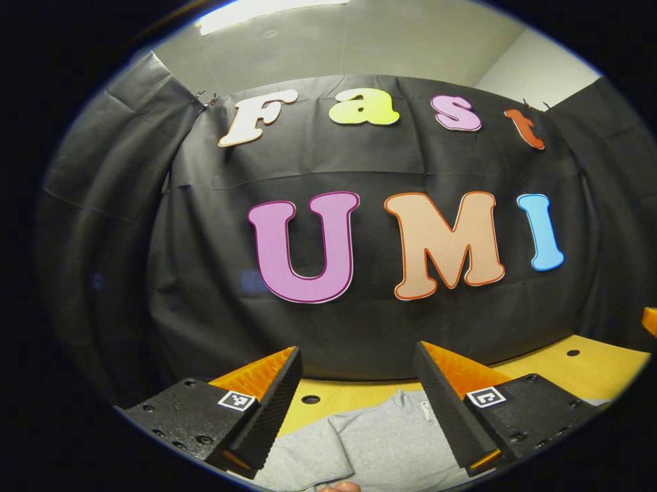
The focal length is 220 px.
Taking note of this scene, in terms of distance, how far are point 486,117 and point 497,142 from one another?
0.15 m

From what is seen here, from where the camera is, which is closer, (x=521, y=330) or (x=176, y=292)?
(x=521, y=330)

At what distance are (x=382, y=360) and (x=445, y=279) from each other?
312 millimetres

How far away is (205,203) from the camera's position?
0.64m

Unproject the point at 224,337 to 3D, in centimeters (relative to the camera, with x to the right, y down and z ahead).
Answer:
(-34.2, 32.3, 58.4)

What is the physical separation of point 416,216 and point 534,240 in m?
0.41

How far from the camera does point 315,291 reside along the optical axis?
557mm

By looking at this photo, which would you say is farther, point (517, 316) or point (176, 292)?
point (176, 292)

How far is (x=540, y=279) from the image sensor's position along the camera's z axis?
16.94 inches

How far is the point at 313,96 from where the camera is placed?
660 mm

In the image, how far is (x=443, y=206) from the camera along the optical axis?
0.52 m

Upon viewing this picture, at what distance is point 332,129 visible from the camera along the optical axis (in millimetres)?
611

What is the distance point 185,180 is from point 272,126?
38.0 cm

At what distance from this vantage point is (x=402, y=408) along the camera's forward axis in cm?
36.1

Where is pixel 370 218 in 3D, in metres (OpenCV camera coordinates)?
(0.107, -0.081, 0.551)

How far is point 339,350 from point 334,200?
1.507 feet

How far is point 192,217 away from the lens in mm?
635

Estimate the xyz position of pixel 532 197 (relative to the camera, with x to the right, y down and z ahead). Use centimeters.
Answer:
(64.5, -19.0, 46.0)

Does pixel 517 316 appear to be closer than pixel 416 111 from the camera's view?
Yes

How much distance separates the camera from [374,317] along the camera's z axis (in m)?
0.53

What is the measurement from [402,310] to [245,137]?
823mm
